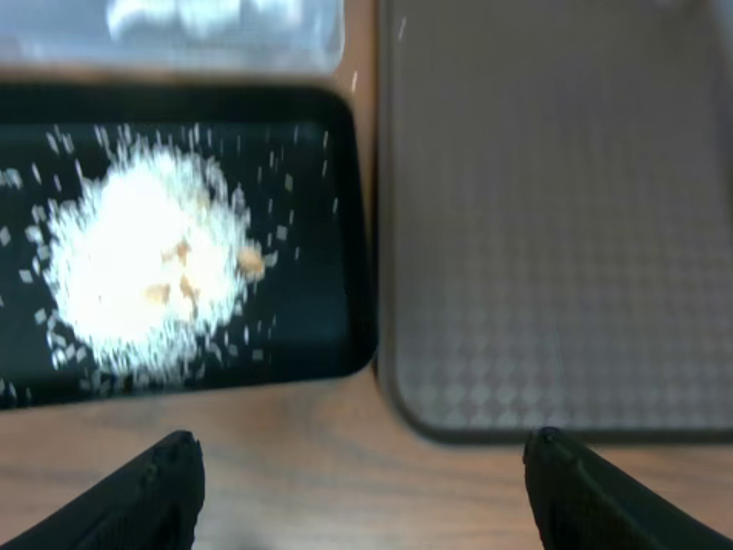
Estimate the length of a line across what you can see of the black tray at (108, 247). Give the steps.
Real size ≈ 18.4 cm
Edge pixels: (93, 87), (122, 394)
Size in the image = √((122 - 93)² + (394 - 87)²) = 308 px
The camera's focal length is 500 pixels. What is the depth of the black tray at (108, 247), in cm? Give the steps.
Distance from the camera = focal length · real size / size in the image = 500 · 18.4 / 308 = 29.9 cm
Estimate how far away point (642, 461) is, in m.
0.326
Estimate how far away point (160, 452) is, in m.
0.080
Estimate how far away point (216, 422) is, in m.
0.292
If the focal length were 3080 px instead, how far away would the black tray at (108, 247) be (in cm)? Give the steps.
Distance from the camera = focal length · real size / size in the image = 3080 · 18.4 / 308 = 184.0 cm
